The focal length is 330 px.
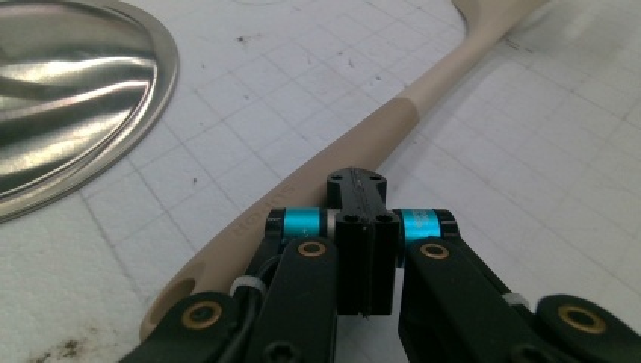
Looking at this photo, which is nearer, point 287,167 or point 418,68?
point 287,167

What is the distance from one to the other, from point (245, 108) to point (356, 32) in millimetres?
79

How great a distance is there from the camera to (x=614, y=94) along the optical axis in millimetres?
159

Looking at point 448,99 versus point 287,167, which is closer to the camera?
point 287,167

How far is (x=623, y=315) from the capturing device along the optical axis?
103mm

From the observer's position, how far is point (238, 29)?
0.580 ft

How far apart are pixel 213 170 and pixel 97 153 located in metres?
0.045

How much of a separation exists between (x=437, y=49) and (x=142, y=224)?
0.531ft

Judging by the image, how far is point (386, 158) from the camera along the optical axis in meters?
0.131

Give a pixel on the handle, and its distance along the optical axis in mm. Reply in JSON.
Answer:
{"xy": [318, 182], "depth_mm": 103}

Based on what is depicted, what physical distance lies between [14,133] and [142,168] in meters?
0.049

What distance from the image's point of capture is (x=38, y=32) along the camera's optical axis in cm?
15.3

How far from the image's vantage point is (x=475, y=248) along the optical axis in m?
0.114

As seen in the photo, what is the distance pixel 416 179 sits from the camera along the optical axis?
12.8cm

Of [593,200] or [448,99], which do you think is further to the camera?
[448,99]

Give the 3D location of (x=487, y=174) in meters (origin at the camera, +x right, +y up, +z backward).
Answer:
(0.066, 0.003, -0.130)

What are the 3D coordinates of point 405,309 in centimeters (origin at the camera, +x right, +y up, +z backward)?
(1.8, -2.7, -6.9)

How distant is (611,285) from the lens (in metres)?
0.108
